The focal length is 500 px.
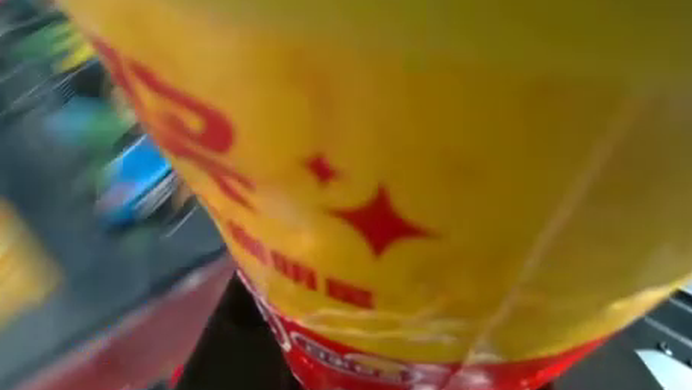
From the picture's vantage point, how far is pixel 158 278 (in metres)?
0.264

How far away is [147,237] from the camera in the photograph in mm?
274

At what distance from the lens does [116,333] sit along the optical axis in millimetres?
248

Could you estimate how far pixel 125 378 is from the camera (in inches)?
10.16

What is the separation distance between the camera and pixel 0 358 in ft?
0.756

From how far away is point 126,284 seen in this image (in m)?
0.260

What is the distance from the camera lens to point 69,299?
0.825ft
